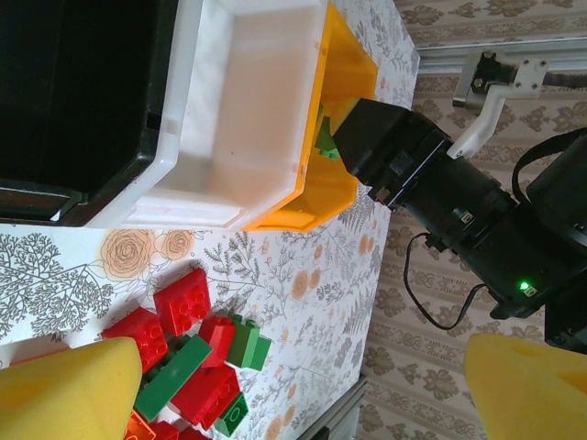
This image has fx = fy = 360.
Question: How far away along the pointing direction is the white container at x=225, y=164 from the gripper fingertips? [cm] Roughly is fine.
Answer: 21 cm

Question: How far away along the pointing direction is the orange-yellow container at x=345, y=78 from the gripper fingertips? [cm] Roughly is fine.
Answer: 31 cm

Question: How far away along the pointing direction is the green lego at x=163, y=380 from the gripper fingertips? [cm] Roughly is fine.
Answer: 11 cm

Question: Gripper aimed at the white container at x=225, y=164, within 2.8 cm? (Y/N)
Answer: N

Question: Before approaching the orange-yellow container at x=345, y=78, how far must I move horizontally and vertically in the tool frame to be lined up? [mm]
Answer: Right by 45 mm, then up by 45 mm

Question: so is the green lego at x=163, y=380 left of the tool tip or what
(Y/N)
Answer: Y

